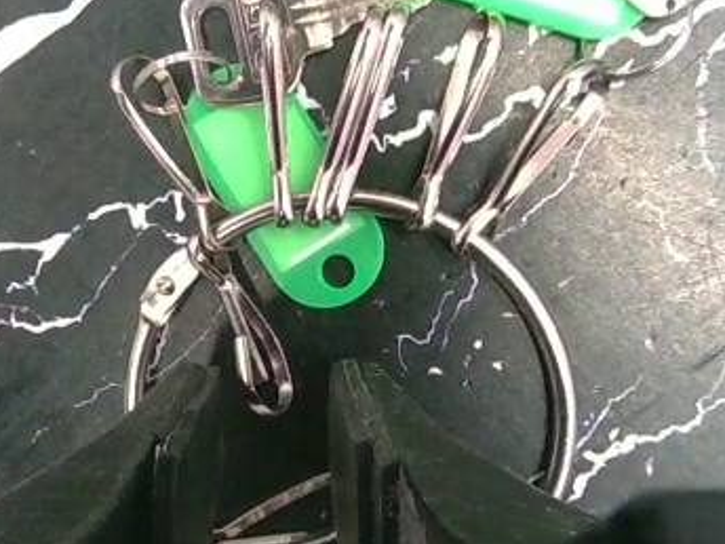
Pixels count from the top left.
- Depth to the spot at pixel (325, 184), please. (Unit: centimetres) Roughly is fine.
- 14 cm from the camera.
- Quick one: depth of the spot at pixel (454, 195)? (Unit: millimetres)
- Approximately 150 mm.
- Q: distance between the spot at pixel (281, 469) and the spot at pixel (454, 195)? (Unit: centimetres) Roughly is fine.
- That's roughly 6 cm.
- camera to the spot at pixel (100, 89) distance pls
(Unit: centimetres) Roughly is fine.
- Around 15 cm.
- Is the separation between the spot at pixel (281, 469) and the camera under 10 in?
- yep
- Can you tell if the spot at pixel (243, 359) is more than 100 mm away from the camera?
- yep
